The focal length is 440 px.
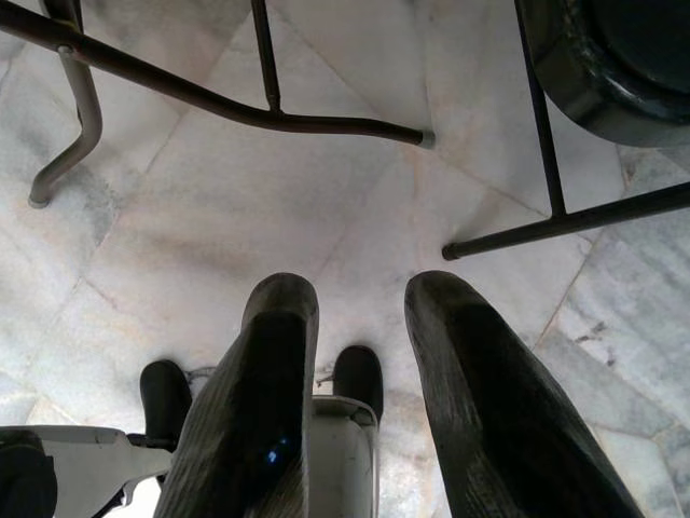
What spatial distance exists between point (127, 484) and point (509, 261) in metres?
0.556

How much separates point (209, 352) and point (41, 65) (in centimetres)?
56.1

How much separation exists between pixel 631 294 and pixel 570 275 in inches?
3.61

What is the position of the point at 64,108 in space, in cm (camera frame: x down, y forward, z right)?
(-24.8, 71.5, -46.9)

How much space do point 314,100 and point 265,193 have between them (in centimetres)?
16.3

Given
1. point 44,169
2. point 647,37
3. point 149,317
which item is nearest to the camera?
point 647,37

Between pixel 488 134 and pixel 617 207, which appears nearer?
pixel 617 207

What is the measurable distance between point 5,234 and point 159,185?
0.936 feet

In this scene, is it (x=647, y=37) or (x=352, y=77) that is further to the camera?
(x=352, y=77)

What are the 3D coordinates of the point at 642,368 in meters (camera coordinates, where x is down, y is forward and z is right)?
(0.163, 0.634, 0.435)

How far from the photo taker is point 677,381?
0.630 m

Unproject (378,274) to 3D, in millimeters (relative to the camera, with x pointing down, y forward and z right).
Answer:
(26, 654, 49)

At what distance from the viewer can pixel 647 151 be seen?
637mm

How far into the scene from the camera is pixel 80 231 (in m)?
0.705

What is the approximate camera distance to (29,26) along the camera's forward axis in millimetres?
355

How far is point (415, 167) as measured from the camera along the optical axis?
0.655 metres

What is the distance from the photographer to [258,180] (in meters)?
0.675

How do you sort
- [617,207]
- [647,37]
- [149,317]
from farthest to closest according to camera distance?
[149,317], [617,207], [647,37]

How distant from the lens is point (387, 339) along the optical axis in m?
0.650

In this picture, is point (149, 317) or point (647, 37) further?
point (149, 317)

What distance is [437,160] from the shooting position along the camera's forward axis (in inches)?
25.65

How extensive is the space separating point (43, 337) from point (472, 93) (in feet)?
2.572

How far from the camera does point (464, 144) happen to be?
64.8 centimetres
